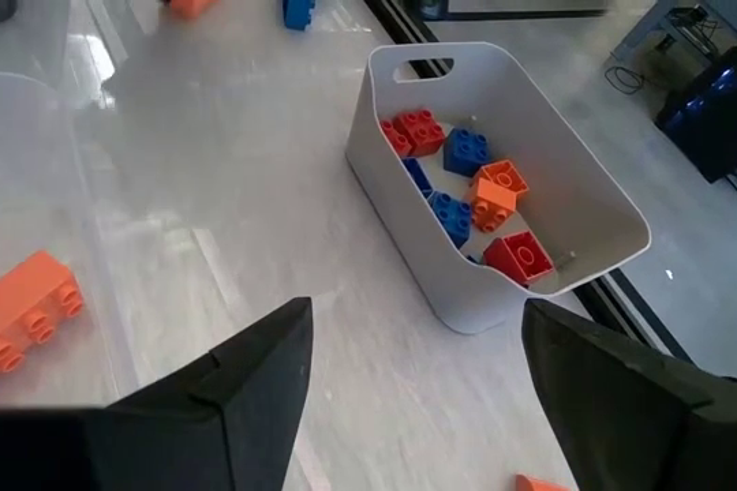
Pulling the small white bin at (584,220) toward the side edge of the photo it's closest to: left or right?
right

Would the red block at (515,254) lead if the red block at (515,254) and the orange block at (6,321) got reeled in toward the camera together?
no

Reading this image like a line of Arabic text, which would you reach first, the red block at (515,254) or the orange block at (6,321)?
the red block

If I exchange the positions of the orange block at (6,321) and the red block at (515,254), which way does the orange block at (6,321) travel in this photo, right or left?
right

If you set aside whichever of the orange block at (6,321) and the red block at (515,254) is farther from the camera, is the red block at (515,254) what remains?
no

